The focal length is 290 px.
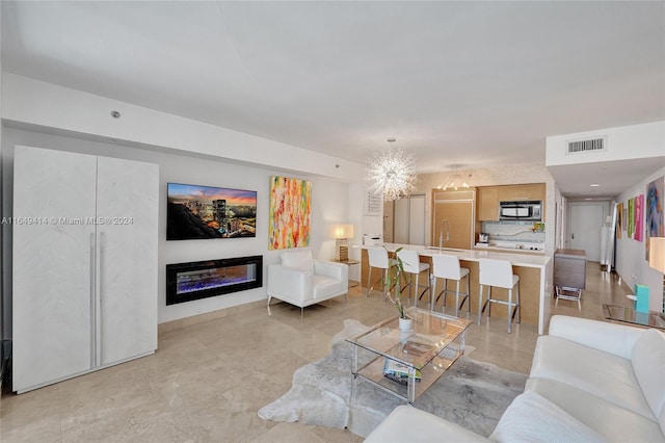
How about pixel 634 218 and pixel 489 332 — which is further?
pixel 634 218

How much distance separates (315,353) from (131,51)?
3.06 m

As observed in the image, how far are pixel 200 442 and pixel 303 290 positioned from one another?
7.60ft

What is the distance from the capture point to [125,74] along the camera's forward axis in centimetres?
243

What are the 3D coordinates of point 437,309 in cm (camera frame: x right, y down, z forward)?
(168, 140, 470)

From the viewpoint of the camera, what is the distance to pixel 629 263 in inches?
232

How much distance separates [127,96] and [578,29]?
12.0 ft

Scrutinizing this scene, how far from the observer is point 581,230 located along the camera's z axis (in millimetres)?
9945

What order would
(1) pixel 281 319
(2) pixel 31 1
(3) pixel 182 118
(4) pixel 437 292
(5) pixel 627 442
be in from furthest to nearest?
(4) pixel 437 292 > (1) pixel 281 319 > (3) pixel 182 118 > (2) pixel 31 1 > (5) pixel 627 442

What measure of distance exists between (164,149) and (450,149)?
409 centimetres

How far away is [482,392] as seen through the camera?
2.40 meters

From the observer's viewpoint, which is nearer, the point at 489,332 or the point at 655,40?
the point at 655,40

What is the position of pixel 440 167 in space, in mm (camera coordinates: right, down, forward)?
(2360, -1175, 6457)

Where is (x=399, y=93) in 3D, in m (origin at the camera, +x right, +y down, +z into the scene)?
(0.61, -1.17, 2.69)

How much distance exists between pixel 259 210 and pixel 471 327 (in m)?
3.50

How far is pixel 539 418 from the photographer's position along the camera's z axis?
47.9 inches

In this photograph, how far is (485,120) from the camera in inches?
133

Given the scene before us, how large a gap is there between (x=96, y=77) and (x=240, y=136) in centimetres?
169

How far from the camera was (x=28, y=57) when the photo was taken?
2201 millimetres

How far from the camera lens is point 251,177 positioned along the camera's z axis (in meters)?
4.58

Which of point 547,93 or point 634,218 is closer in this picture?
point 547,93

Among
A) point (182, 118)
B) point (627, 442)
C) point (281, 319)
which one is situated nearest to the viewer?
point (627, 442)

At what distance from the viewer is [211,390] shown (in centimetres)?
245
